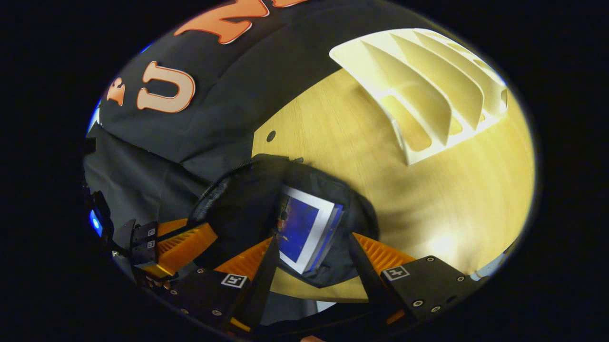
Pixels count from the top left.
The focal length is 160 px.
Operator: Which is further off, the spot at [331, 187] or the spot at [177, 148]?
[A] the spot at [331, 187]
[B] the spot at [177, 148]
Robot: B
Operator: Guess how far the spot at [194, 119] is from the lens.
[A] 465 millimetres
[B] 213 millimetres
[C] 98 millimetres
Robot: A
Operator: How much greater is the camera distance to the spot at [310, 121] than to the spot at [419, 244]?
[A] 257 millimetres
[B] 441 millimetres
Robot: A
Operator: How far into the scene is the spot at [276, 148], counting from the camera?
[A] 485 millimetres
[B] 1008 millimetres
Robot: A
